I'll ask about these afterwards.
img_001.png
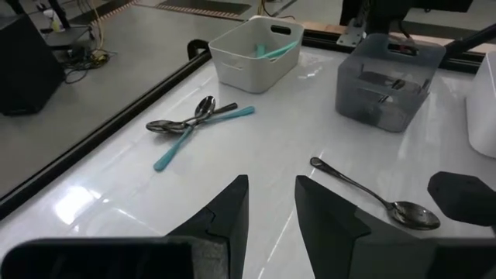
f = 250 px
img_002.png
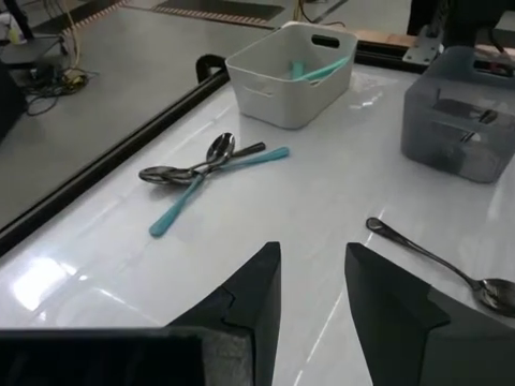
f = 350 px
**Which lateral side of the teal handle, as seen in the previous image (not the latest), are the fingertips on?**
right

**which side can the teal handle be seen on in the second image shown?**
left

